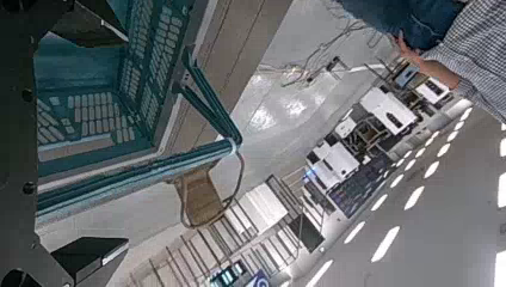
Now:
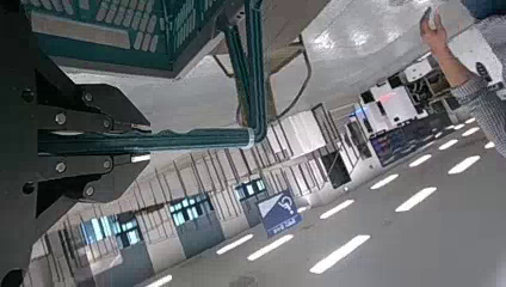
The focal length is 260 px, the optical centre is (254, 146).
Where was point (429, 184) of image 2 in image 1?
[392, 225]
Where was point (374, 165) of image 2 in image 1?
[340, 218]
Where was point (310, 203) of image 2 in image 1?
[292, 276]
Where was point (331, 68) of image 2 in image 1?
[270, 143]
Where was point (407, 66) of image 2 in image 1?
[335, 126]
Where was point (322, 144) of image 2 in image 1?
[285, 212]
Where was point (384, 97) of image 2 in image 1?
[327, 154]
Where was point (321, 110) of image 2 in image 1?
[274, 180]
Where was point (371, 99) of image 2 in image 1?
[317, 159]
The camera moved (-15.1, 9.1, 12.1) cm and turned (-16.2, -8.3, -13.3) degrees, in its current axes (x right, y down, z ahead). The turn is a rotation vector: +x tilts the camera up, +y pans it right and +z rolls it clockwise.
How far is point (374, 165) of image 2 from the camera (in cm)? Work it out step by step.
Match in image 1: (340, 218)
Lens distortion: small
With the camera's turn undone = (340, 218) rotated by (16.2, 8.3, 13.3) degrees = (368, 167)
Shift in x = 368 - 374 = -6 px, too small to triangulate
Estimated depth ≈ 846.3 cm
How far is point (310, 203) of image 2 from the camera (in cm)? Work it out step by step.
Match in image 1: (292, 276)
Lens distortion: small
With the camera's turn undone = (292, 276) rotated by (16.2, 8.3, 13.3) degrees = (305, 205)
Shift in x = 305 - 310 = -5 px, too small to triangulate
Estimated depth ≈ 797.5 cm
